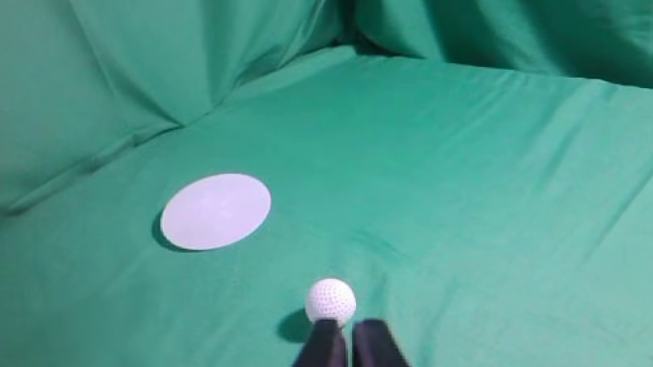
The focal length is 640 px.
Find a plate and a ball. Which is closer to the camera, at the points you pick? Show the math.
Plate: pixel (216, 211), depth ≈ 67.7 cm
Ball: pixel (330, 300), depth ≈ 48.5 cm
Compare the depths: 48.5 < 67.7
Closer to the camera: ball
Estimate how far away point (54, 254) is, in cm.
69.1
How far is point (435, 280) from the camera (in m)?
0.535
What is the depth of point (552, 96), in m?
0.749
